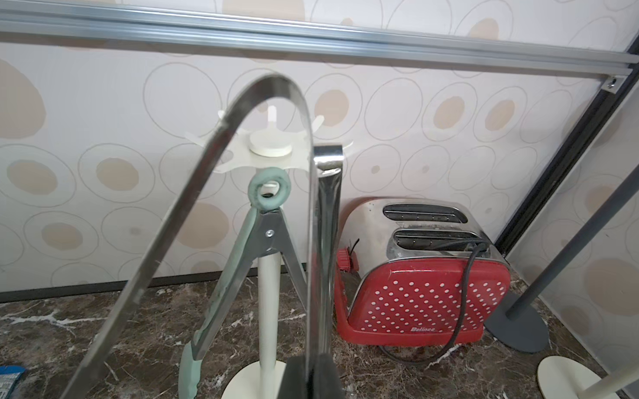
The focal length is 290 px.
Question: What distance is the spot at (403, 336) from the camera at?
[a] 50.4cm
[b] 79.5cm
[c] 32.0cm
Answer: [a] 50.4cm

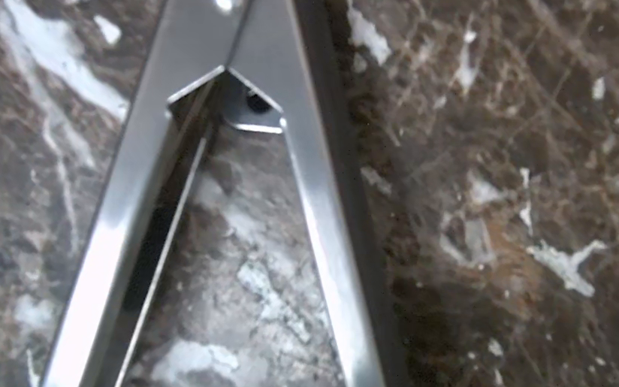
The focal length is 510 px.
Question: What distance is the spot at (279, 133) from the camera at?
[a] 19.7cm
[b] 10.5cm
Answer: [b] 10.5cm

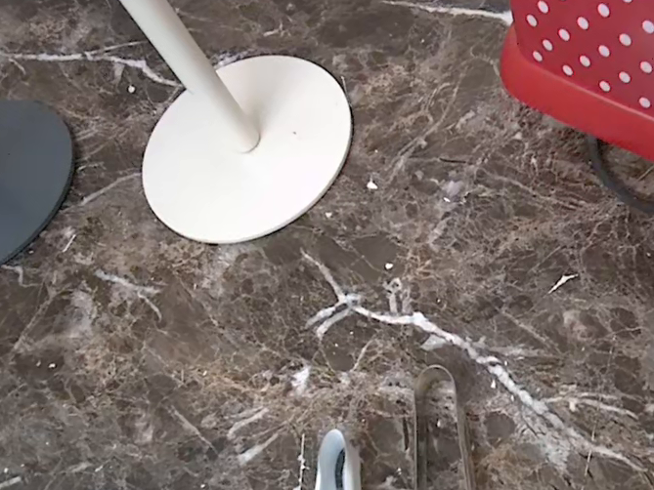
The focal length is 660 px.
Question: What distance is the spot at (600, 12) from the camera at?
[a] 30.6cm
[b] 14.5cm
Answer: [a] 30.6cm

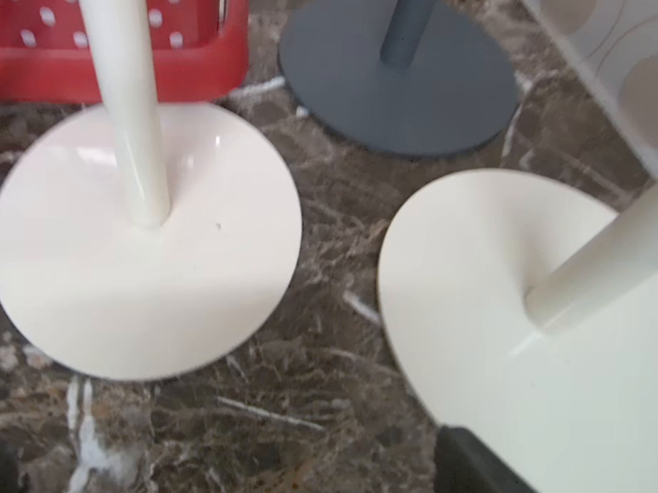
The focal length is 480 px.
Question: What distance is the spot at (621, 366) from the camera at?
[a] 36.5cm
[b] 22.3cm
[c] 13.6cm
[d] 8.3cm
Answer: [b] 22.3cm

